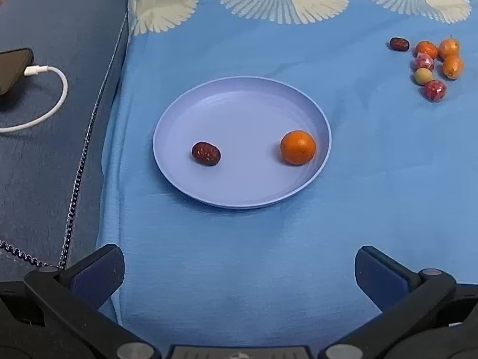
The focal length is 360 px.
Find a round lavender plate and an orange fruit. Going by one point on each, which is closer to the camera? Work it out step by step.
Round lavender plate: pixel (243, 116), depth ≈ 43.9 cm
Orange fruit: pixel (296, 146), depth ≈ 37.3 cm
Compare the depths: 37.3 < 43.9
Answer: orange fruit
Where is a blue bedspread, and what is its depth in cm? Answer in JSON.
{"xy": [415, 180], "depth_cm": 37.2}
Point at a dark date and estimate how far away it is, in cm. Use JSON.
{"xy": [206, 152], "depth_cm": 38.5}
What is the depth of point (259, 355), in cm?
6.0
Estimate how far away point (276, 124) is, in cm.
42.7
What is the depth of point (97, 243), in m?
0.320
